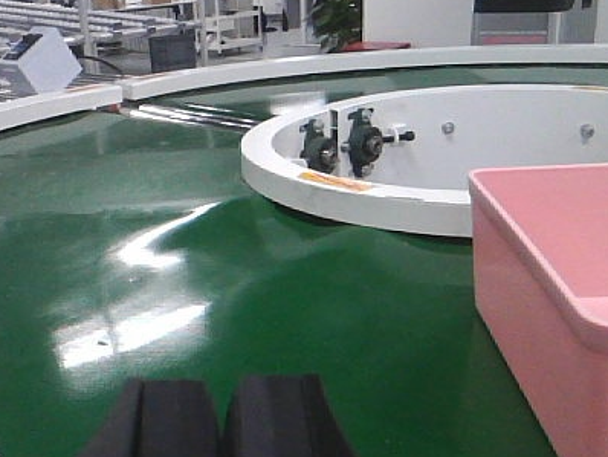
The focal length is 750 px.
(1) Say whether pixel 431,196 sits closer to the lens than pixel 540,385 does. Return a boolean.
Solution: false
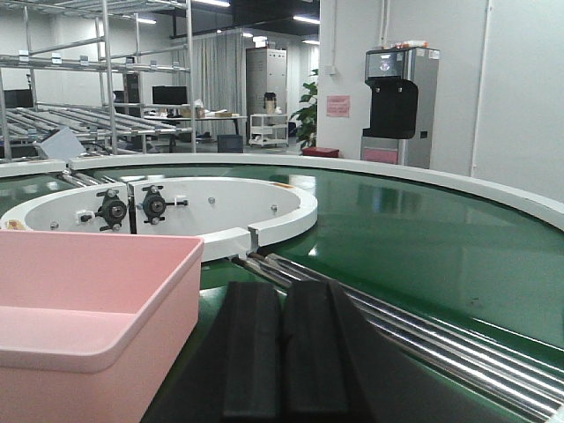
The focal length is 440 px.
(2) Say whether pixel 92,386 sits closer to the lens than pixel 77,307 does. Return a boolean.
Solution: true
